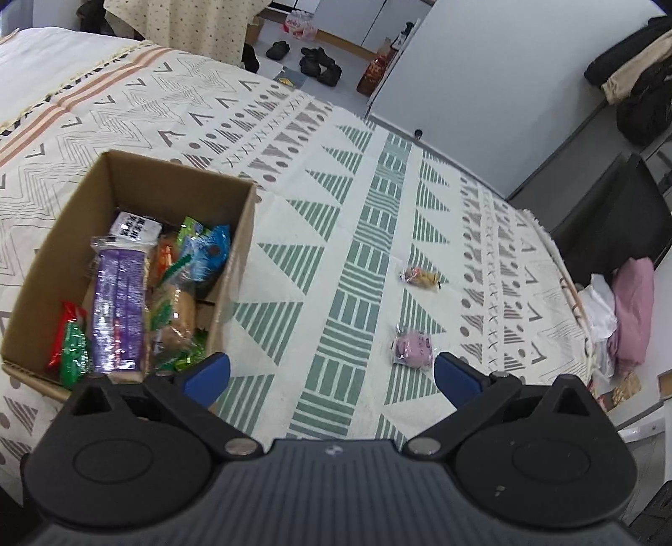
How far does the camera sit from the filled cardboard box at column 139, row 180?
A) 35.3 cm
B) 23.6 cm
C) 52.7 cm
B
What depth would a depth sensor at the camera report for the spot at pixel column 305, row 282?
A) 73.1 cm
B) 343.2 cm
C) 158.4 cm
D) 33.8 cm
D
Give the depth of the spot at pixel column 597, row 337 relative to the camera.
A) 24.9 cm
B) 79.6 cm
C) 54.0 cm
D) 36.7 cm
C
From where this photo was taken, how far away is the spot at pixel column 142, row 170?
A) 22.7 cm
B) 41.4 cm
A
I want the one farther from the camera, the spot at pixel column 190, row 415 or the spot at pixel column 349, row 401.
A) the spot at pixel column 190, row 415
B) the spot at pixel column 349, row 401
B
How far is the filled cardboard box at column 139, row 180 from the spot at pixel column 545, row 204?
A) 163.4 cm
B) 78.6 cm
A
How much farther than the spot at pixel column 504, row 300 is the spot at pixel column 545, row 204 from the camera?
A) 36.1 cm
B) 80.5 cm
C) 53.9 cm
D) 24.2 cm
B
